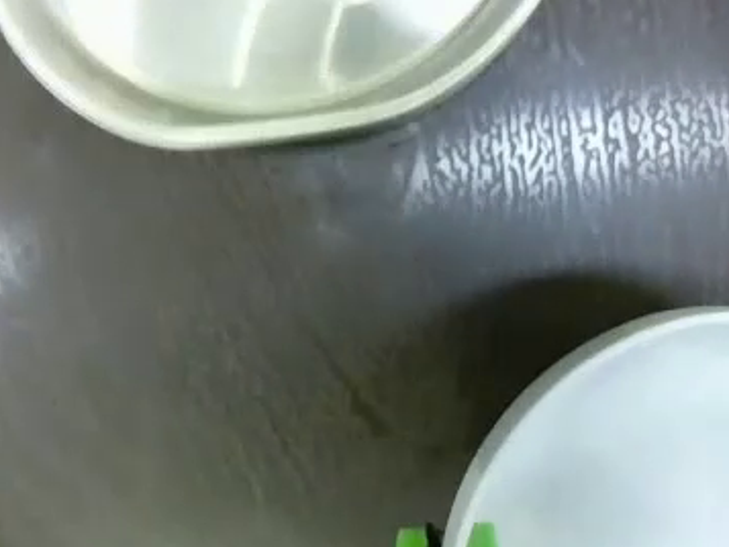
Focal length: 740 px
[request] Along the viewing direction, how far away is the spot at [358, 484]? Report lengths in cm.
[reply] 18.2 centimetres
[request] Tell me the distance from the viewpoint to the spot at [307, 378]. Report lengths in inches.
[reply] 6.9 inches
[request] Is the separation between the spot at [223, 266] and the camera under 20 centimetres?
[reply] Yes
